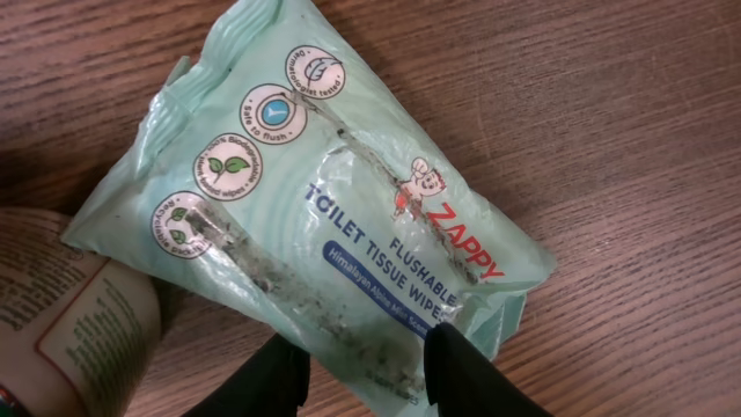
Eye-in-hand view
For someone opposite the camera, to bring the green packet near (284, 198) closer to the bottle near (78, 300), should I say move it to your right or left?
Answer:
Right
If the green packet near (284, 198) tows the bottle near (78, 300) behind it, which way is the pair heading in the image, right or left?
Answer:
Right
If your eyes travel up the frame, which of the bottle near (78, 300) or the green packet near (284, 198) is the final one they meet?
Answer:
The green packet
